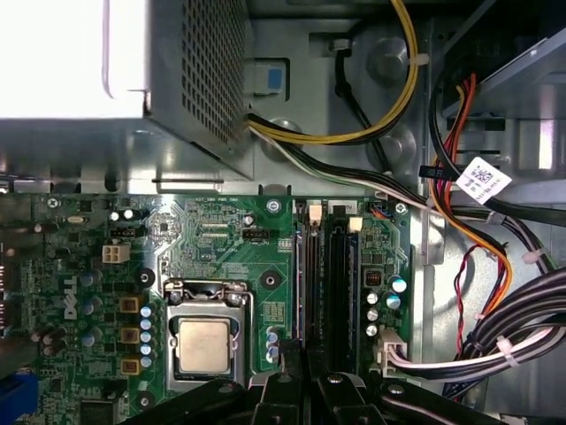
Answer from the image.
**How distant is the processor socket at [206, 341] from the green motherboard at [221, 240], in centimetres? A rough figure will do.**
6

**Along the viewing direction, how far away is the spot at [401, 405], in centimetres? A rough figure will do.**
10

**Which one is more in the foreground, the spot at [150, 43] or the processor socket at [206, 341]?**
spot at [150, 43]

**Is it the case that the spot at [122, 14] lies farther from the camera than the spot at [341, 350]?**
No

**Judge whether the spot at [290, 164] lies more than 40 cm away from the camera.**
No

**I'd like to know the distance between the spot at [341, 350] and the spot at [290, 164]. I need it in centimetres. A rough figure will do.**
11

